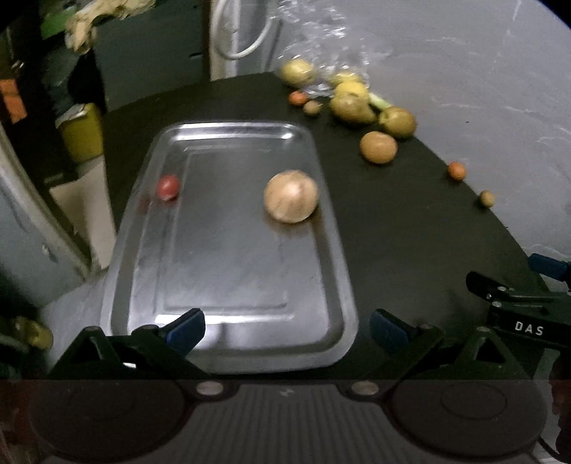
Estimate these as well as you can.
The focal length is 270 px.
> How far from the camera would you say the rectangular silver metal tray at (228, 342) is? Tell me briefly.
Around 19.4 centimetres.
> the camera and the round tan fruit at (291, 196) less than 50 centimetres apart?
yes
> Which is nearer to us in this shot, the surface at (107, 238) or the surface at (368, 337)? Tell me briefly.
The surface at (368, 337), I think.
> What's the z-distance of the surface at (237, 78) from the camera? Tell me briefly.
The depth is 44.0 centimetres.
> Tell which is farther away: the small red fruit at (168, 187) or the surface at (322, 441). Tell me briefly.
The small red fruit at (168, 187) is deeper.
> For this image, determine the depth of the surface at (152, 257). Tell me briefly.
Its depth is about 22.3 centimetres.
